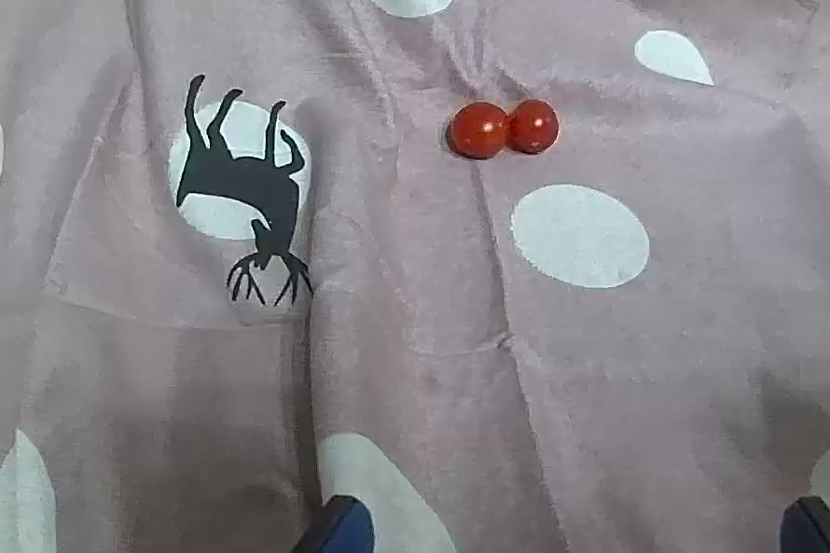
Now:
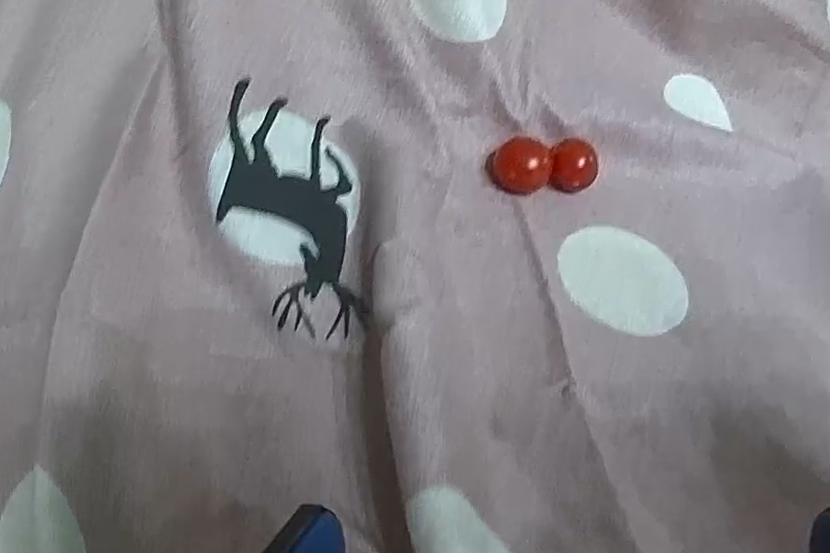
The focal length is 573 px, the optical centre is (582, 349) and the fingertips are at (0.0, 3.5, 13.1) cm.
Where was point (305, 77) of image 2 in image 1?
[261, 68]
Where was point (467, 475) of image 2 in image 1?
[391, 428]
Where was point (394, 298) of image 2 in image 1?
[322, 262]
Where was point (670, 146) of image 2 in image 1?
[637, 102]
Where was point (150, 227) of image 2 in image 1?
[120, 217]
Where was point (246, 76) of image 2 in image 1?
[201, 73]
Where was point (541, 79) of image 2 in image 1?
[496, 46]
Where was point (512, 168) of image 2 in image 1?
[467, 134]
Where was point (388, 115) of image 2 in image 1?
[339, 94]
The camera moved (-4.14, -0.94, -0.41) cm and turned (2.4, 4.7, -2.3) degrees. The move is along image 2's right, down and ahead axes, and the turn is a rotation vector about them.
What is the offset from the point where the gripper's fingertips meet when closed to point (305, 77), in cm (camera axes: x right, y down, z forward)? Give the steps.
Same point in image 1: (261, 68)
Lens distortion: too large to triangulate
Depth ≈ 21.0 cm
Right of the camera ≈ -12.2 cm
Down from the camera ≈ -11.9 cm
From the fingertips = (right, down, depth) - fingertips = (-12.2, -11.9, 21.0) - (0.0, 3.5, 13.1) = (-12.2, -15.4, 7.9) cm
Would closing now pinch that exact spot? no
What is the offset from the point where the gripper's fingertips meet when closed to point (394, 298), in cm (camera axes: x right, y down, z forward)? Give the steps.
Same point in image 1: (322, 262)
Lens distortion: too large to triangulate
Depth ≈ 18.0 cm
Right of the camera ≈ -6.2 cm
Down from the camera ≈ -1.7 cm
From the fingertips = (right, down, depth) - fingertips = (-6.2, -1.7, 18.0) - (0.0, 3.5, 13.1) = (-6.2, -5.2, 4.9) cm
Would closing now pinch that exact spot? no
